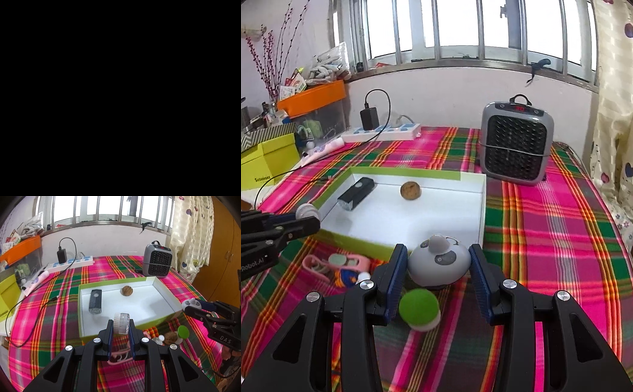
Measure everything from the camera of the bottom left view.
Operator: What is the distance between the camera and the walnut located at x=127, y=290? I need it in meters.
Robot: about 0.247 m
Operator: Tell me which of the small white bottle located at x=160, y=339 and the black flashlight located at x=95, y=301 sits nearer to the lens.
Robot: the small white bottle
Operator: Using depth, how far is the small white bottle located at x=160, y=339 from the grey dome-shaped gadget located at x=191, y=303? I need it in meters.
Robot: about 0.091 m
Operator: what depth is the grey heater located at x=157, y=260 at
I need it in meters.
Robot: about 0.294 m
Operator: Would you mind estimating how wide the walnut located at x=127, y=290 is? I need it in meters.
Robot: about 0.032 m
Operator: What does the black flashlight located at x=95, y=301 measure across? I need it in meters.
Robot: about 0.028 m
